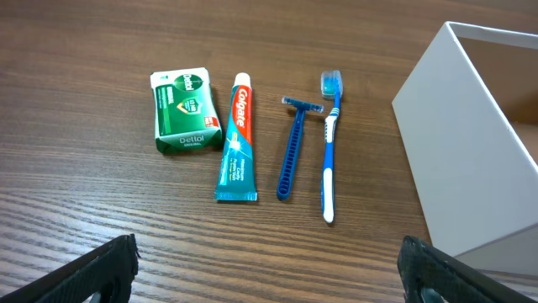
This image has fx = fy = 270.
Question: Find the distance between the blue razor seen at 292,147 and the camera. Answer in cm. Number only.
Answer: 26.0

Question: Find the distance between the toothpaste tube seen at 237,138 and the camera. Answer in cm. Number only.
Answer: 24.7

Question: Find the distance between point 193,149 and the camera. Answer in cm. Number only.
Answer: 25.1

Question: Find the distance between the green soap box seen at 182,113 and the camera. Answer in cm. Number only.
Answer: 24.1

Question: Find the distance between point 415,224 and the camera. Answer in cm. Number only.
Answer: 23.4

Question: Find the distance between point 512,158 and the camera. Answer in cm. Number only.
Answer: 17.1

